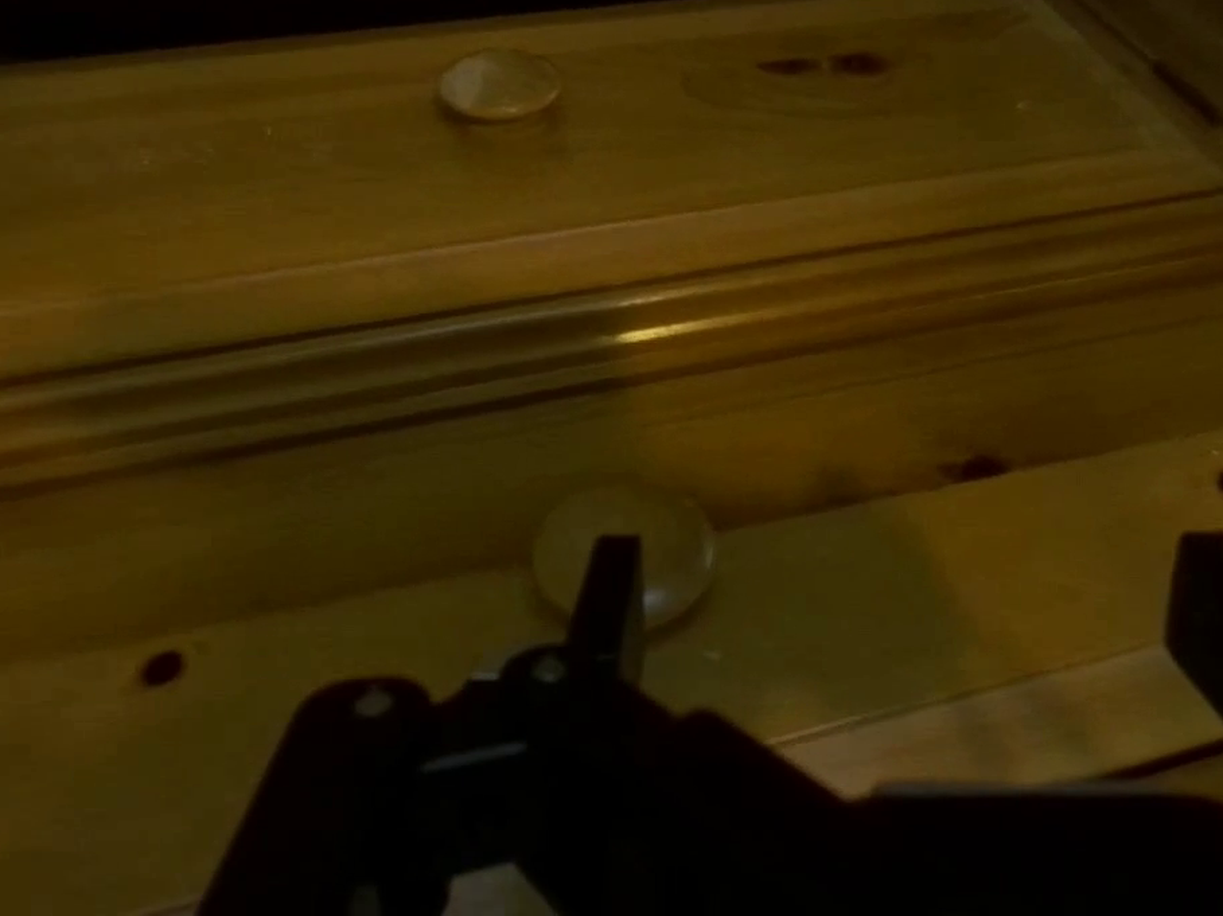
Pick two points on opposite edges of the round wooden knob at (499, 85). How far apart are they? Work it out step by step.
True span: about 4.5 cm
Opposite edges: (439, 85), (560, 85)
Span in the image = 560 - 439 = 121 px
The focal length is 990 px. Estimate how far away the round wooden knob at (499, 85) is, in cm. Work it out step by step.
Depth = focal length * true span / span in the image = 990 * 4.5 / 121 = 36.8 cm
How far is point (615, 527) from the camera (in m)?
0.248
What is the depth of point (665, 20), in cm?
43.6
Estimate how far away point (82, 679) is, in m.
0.229
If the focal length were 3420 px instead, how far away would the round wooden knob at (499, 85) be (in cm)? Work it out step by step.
Depth = focal length * true span / span in the image = 3420 * 4.5 / 121 = 127.2 cm
